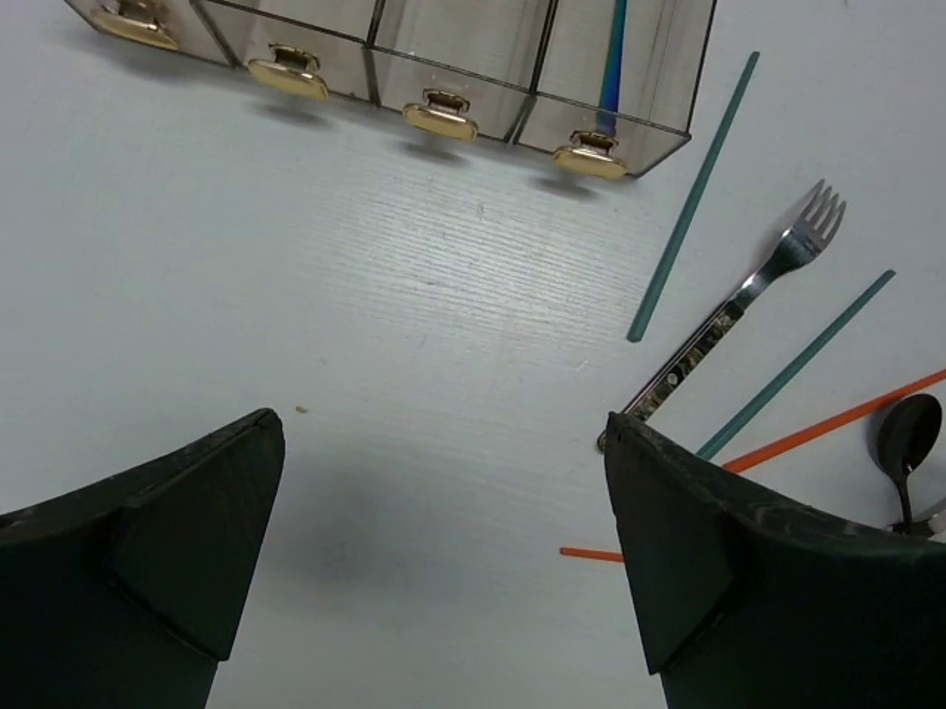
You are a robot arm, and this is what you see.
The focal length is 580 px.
The black spoon lies roughly 0.326 meters from the fingertips.
I need to move sideways to line up with the orange chopstick at (787, 443), and the move is 0.200 meters right.
In camera coordinates, the orange chopstick at (787, 443) has a depth of 0.346 meters.
